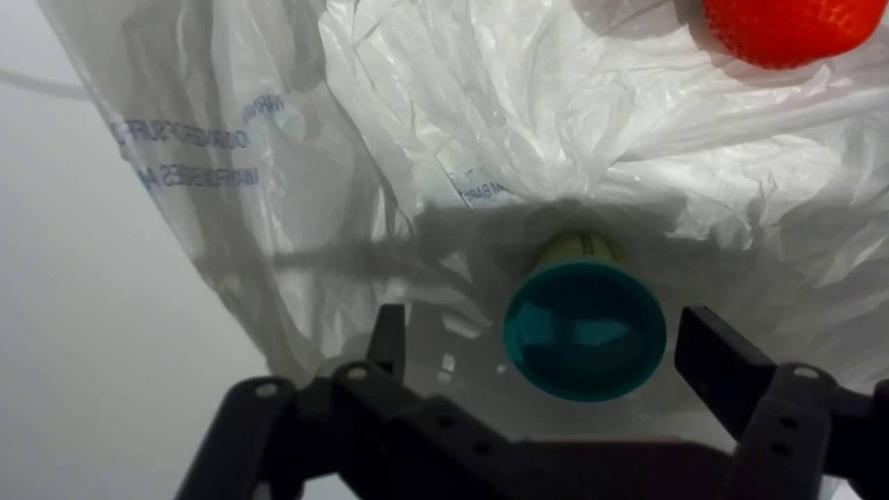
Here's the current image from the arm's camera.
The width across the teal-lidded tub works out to 0.05 metres.
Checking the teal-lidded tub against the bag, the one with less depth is the teal-lidded tub.
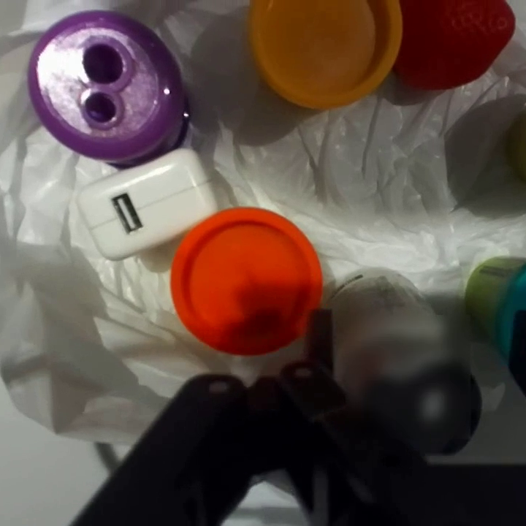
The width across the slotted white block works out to 0.03 metres.
